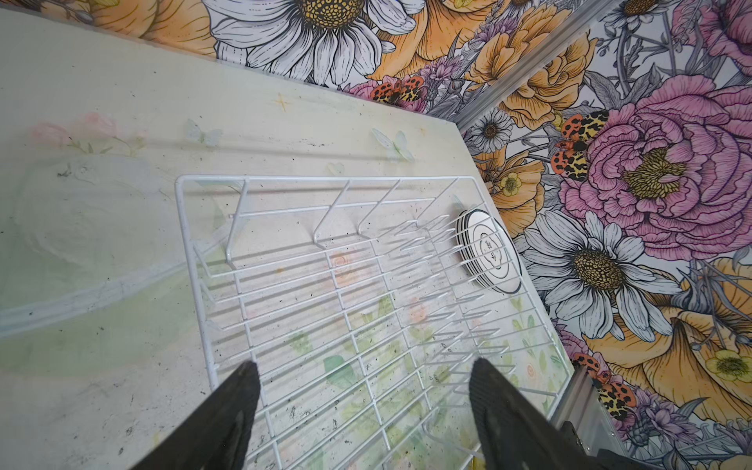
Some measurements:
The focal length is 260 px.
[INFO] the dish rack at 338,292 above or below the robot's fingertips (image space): above
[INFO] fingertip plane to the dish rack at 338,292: 8.5 inches
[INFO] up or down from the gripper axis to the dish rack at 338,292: down
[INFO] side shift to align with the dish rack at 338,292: 1.3 inches to the left
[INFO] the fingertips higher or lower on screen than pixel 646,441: higher
